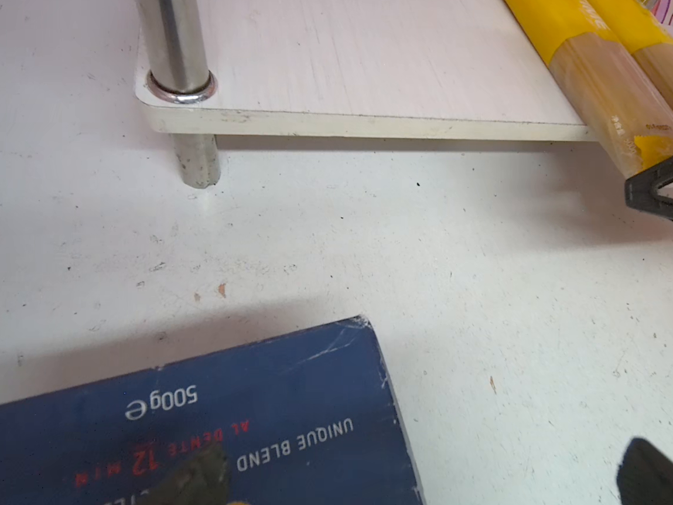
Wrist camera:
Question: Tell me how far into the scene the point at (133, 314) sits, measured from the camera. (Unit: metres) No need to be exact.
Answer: 0.23 m.

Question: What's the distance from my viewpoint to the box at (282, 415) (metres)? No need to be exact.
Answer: 0.14 m.

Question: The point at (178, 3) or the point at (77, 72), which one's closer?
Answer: The point at (178, 3).

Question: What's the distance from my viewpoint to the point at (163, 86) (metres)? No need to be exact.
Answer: 0.21 m.

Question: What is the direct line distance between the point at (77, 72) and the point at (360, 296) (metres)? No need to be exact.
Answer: 0.24 m.

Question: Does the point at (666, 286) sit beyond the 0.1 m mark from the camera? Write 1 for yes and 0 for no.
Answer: 1

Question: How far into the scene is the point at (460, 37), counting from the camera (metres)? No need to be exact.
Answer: 0.29 m.

